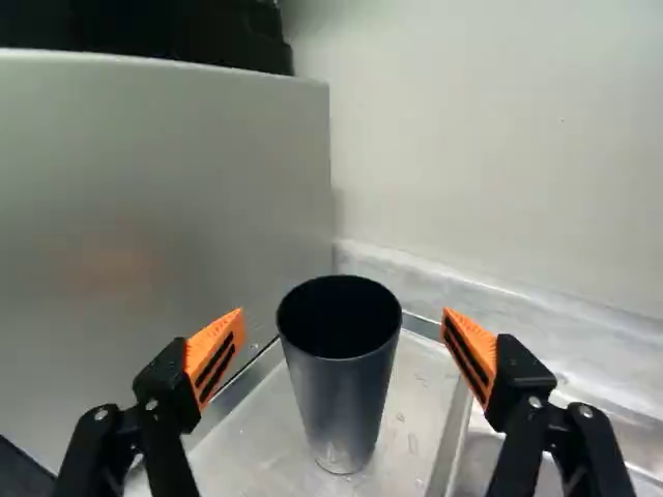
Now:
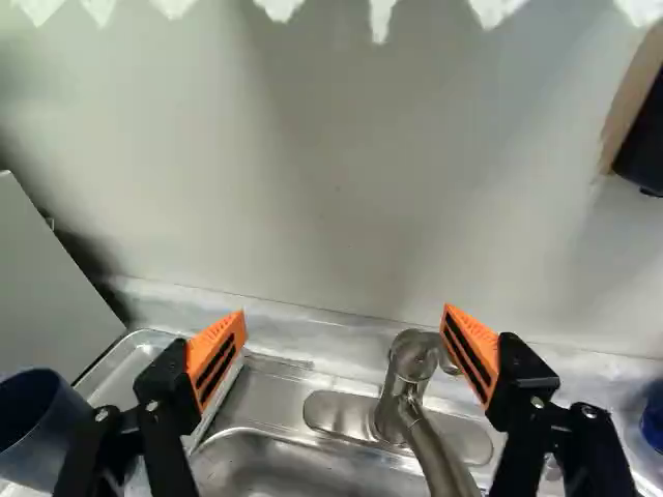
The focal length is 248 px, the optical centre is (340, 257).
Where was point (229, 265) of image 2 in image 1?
[486, 228]
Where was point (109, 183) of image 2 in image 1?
[387, 124]
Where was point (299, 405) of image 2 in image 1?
hidden
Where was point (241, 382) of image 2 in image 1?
hidden
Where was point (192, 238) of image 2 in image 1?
[454, 191]
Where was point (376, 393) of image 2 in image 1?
out of view
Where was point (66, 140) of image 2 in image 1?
[365, 75]
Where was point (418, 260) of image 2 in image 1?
out of view
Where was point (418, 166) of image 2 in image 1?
out of view
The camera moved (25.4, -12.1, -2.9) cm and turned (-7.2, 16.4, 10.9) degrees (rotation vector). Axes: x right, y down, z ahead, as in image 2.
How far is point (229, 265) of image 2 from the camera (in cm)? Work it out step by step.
In image 1: (486, 228)
Lens distortion: small
Corrected for the turn = (486, 228) rotated by (7.2, -16.4, -10.9) degrees = (395, 182)
Disparity in x = 395 − 229 = 166 px
Pixels from centre = 395 − 340 = 55 px
Depth = (focal length × move right − pixels from centre × move ahead) ÷ disparity = (248 × 25.4 − 55 × (-2.9)) ÷ 166 = (6299.2 − (-159.5)) ÷ 166 = 6458.7 ÷ 166 = 38.9 cm
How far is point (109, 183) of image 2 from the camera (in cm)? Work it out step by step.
In image 1: (387, 124)
Lens distortion: small
Corrected for the turn = (387, 124) rotated by (7.2, -16.4, -10.9) degrees = (285, 80)
Disparity in x = 285 − 109 = 176 px
Pixels from centre = 285 − 340 = -55 px
Depth = (focal length × move right − pixels from centre × move ahead) ÷ disparity = (248 × 25.4 − (-55) × (-2.9)) ÷ 176 = (6299.2 − 159.5) ÷ 176 = 6139.7 ÷ 176 = 34.9 cm
